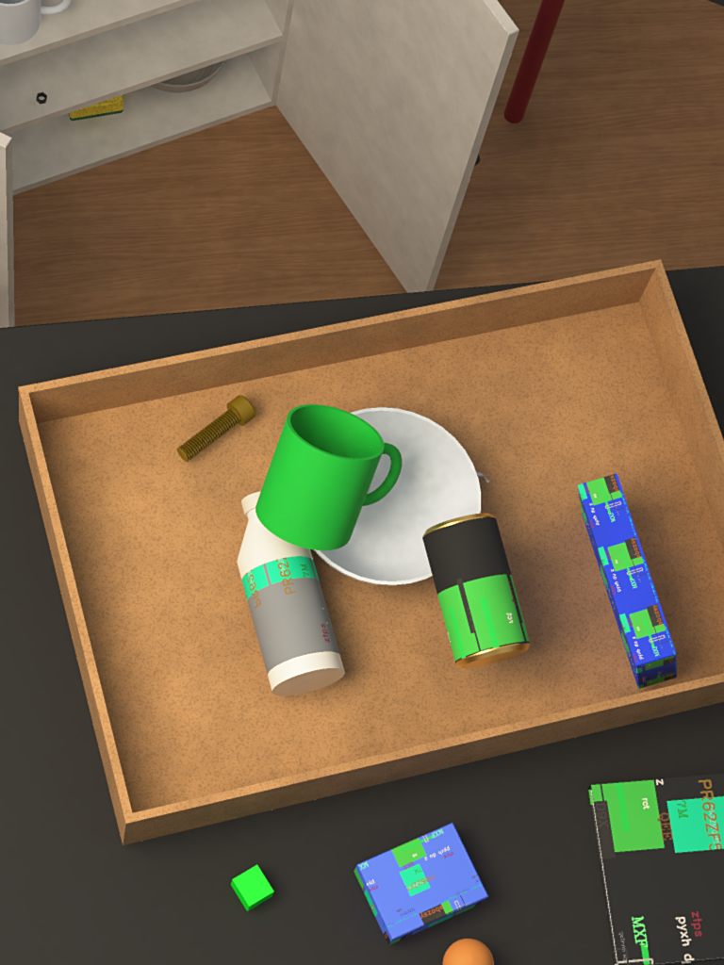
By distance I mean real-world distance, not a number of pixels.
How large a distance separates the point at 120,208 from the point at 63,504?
121.3 cm

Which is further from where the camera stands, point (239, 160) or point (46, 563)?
point (239, 160)

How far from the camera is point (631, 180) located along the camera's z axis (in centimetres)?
350.0

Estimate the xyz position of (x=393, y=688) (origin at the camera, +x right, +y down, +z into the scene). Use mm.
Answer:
(28, 181, 2213)

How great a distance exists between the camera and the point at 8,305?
2972 mm

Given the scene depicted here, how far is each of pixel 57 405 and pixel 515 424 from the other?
420mm

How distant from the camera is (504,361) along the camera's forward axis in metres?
2.345

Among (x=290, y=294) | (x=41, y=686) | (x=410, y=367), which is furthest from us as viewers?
(x=290, y=294)

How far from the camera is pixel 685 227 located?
348.2cm

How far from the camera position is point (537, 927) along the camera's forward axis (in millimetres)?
2152

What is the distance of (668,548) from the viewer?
7.529 feet

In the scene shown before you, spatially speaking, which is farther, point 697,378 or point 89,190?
point 89,190

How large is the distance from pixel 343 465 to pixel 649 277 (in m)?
0.404

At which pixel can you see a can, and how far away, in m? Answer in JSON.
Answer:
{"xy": [475, 590], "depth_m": 2.139}

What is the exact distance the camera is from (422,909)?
6.952ft

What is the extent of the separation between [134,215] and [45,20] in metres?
0.381

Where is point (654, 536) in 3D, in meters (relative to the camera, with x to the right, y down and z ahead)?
(0.266, 0.049, 2.298)

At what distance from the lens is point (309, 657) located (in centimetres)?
214.7

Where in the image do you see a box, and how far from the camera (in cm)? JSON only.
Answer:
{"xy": [420, 883], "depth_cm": 212.7}
